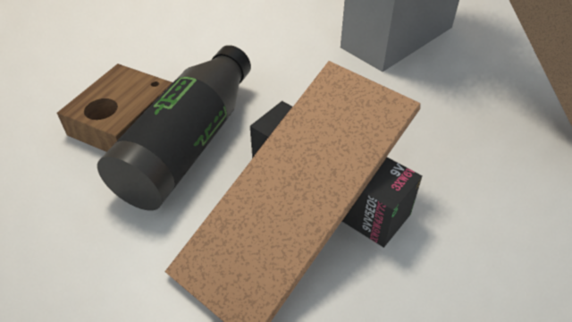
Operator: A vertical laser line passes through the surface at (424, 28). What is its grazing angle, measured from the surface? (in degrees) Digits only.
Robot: 0
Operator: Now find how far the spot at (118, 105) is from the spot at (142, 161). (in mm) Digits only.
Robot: 88
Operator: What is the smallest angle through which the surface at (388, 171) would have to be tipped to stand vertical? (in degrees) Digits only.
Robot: 90
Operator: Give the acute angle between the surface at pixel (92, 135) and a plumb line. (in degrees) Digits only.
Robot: 0
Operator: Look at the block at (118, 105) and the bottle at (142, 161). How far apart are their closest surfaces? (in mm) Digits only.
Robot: 8
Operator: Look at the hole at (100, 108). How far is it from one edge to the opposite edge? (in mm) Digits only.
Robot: 24
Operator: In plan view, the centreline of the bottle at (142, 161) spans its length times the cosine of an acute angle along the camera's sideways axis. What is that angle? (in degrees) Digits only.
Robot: 66
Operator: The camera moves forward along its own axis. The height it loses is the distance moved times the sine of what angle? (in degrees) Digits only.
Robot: 47
